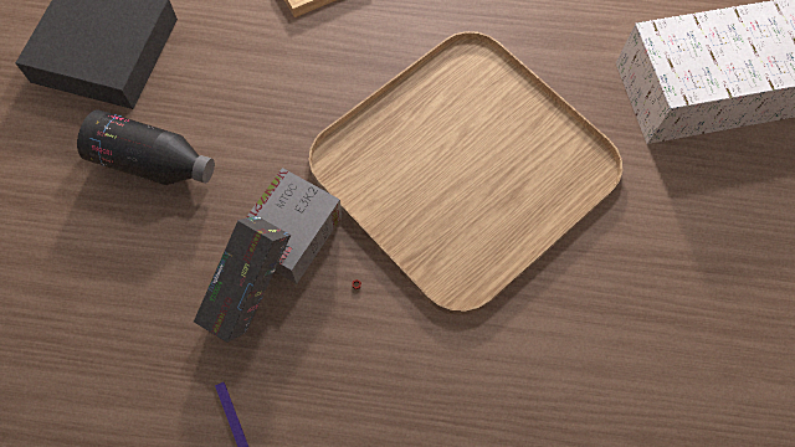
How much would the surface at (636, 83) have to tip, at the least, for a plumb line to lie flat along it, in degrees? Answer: 0 deg
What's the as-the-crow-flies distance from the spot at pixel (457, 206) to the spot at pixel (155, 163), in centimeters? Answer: 35 centimetres
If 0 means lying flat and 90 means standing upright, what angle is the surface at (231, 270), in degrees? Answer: 33 deg
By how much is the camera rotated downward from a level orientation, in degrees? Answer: 67 deg
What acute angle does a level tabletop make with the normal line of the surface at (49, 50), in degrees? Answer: 90 deg
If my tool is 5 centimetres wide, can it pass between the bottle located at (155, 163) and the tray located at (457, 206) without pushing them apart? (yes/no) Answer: yes
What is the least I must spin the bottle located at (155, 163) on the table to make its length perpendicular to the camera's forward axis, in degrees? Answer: 18 deg
